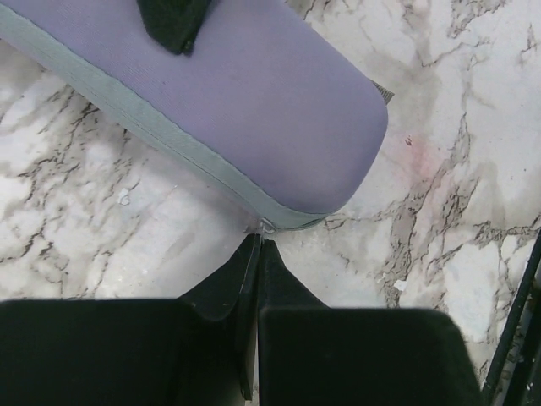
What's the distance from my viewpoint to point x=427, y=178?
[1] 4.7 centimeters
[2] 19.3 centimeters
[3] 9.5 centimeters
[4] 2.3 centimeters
2
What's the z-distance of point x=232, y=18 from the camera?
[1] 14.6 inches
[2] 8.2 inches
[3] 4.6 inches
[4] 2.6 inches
3
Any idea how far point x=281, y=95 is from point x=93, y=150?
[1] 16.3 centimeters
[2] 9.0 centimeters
2
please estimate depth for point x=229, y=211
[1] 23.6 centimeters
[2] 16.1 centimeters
2
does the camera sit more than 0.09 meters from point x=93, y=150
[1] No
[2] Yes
2
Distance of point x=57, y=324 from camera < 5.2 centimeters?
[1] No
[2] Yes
2
